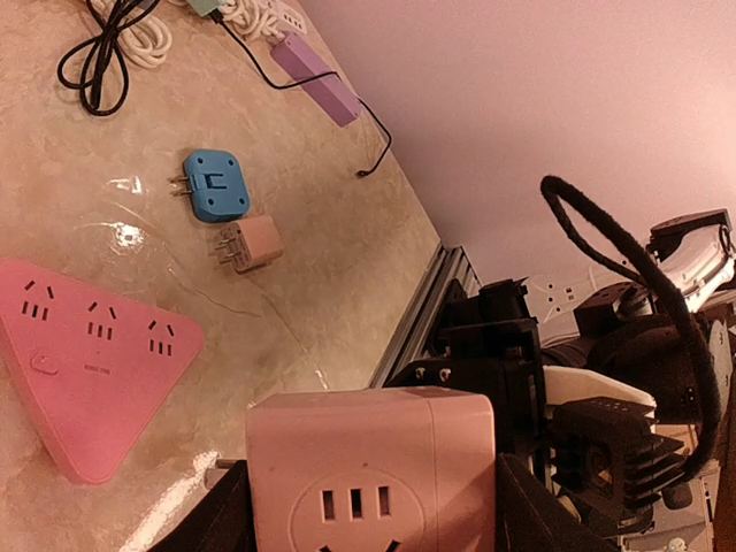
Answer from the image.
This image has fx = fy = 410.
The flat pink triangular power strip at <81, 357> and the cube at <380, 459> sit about 19 centimeters from each other.
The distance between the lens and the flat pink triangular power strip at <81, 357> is 18 centimeters.
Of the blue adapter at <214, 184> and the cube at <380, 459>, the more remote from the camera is the blue adapter.
